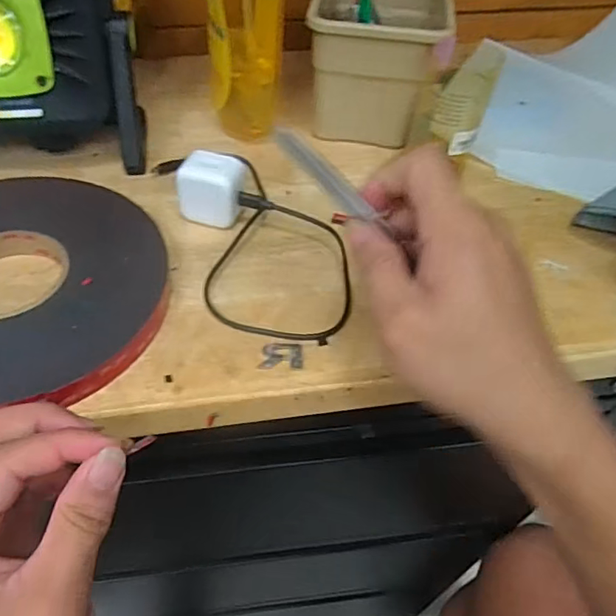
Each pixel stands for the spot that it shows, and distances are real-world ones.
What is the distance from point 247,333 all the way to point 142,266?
83 mm

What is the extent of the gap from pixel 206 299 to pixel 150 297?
0.040 m

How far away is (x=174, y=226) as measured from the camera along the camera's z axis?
0.400 metres

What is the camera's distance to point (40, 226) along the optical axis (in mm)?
362

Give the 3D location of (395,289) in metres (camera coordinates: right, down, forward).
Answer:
(0.039, -0.007, 0.249)

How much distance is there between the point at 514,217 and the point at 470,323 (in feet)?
0.805

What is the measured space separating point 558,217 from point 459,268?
0.852 ft

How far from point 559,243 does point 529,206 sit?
42 mm

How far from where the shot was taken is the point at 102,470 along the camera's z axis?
200 millimetres

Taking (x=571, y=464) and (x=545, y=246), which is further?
(x=545, y=246)

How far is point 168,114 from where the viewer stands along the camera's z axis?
0.505m

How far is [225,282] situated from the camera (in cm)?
36.9

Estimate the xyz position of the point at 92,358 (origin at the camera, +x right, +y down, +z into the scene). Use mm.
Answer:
(-125, 29, 292)

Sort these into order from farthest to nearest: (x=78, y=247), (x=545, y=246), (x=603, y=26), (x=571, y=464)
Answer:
(x=603, y=26) > (x=545, y=246) > (x=78, y=247) > (x=571, y=464)

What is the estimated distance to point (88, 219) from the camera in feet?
1.222

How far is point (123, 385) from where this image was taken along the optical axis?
0.989 ft

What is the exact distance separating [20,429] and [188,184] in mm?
221

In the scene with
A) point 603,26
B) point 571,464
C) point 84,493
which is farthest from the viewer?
point 603,26

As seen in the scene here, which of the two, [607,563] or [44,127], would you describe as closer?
[607,563]

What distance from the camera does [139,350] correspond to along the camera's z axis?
314 millimetres

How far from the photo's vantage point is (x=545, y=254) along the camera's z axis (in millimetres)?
424

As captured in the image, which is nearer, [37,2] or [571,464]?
[571,464]

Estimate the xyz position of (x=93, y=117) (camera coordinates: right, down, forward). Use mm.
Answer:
(-165, -144, 408)
